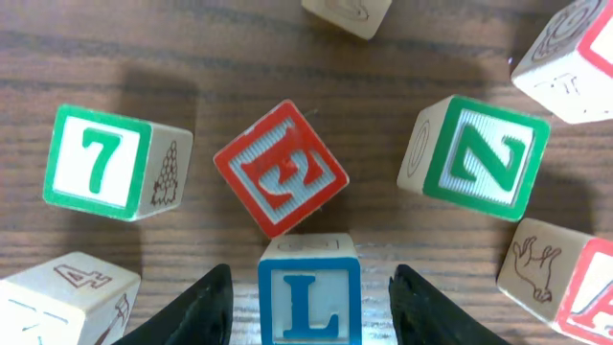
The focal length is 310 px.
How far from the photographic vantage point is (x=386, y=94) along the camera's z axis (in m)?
0.118

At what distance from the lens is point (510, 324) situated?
0.119 m

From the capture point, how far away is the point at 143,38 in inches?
4.74

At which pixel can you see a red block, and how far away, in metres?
[281,168], 0.088 metres

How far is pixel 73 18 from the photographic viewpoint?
0.121m

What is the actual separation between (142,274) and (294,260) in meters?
0.073

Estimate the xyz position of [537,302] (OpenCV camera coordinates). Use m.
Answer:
(0.072, 0.041, 0.097)

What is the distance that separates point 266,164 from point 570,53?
92 mm

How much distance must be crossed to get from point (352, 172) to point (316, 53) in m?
0.047

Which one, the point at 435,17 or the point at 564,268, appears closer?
the point at 564,268

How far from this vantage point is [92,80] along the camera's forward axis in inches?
4.79

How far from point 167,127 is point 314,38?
6.3cm

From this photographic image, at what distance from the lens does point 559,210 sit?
11.6 cm

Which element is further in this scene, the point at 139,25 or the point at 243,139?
the point at 139,25

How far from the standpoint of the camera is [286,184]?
88mm

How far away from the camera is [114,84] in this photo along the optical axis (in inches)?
4.78

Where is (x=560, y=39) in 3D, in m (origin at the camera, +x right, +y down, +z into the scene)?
(0.080, -0.042, 0.097)

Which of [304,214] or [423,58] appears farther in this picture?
[423,58]
